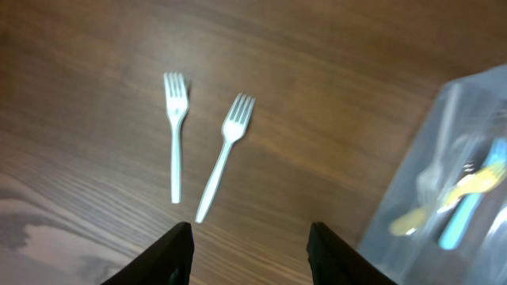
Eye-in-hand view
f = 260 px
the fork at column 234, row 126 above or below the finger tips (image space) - above
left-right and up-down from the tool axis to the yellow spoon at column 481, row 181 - 30 centimeters right / 12 centimeters down
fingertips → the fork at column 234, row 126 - 23 centimeters
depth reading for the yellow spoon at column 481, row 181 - 33 centimeters
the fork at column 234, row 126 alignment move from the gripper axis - 2 centimeters left / 5 centimeters down
